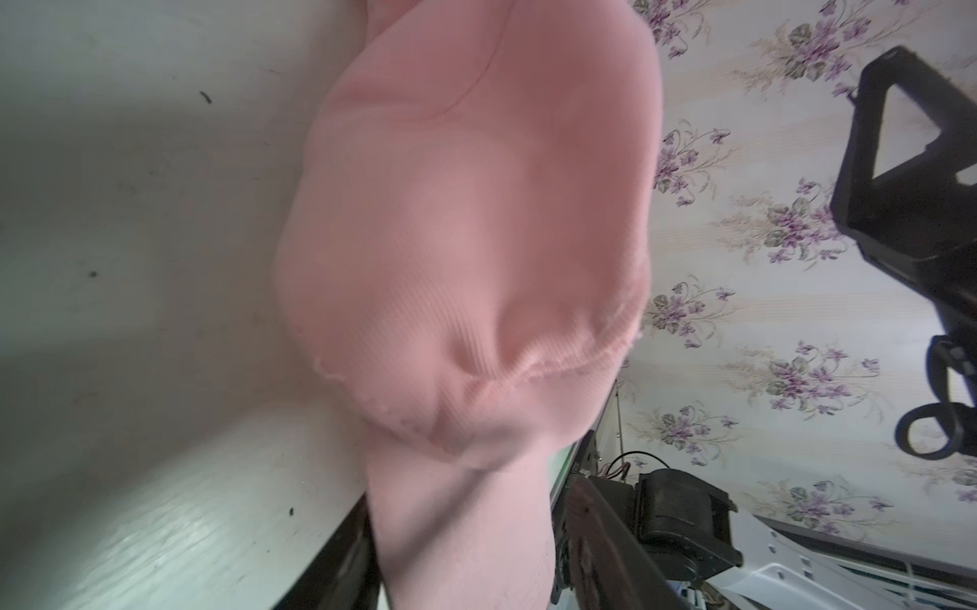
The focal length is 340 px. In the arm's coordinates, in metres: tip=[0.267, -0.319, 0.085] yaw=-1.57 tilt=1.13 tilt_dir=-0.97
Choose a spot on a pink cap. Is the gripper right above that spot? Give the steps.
Pink cap: at (466, 276)
Going straight down, the gripper lands at: (309, 447)
Offset right in the picture ≈ -0.030 m, after correcting for the viewing angle (in raw pixels, the point is right of the landing spot)
Offset up in the picture ≈ 0.053 m
Picture right, in the arm's axes = (cos(yaw), sin(yaw)) = (cos(-1.57), sin(-1.57)) = (0.001, -1.000)
Picture up, in the arm's axes = (-sin(yaw), cos(yaw)) = (1.000, 0.001)
Move = offset right × picture right + offset up × picture up = -0.030 × (0.001, -1.000) + 0.053 × (1.000, 0.001) = (0.053, 0.030) m
New position = tip + move = (0.267, -0.319) + (0.053, 0.030) = (0.320, -0.289) m
Distance to move = √(0.053² + 0.030²) = 0.061 m
Lined up (within 0.02 m)? 0.061 ≥ 0.02, so no
